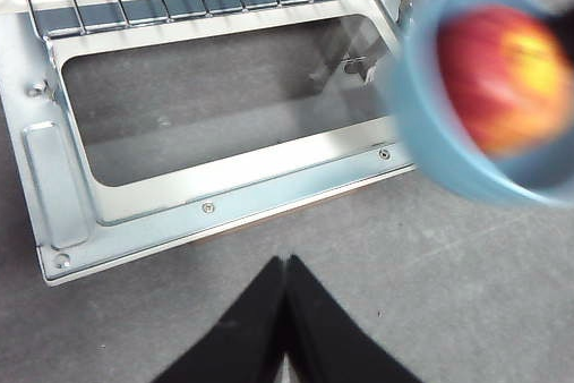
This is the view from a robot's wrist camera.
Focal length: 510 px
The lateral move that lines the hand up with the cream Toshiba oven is 6.5 cm left.
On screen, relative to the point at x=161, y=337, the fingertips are higher.
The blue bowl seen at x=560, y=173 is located 18.8 cm from the end effector's fingertips.
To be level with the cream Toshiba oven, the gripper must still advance 24.1 cm.
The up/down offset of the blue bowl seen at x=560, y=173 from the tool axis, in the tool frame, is 3.1 cm down.
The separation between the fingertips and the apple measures 16.2 cm.
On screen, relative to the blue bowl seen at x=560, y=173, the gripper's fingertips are lower.
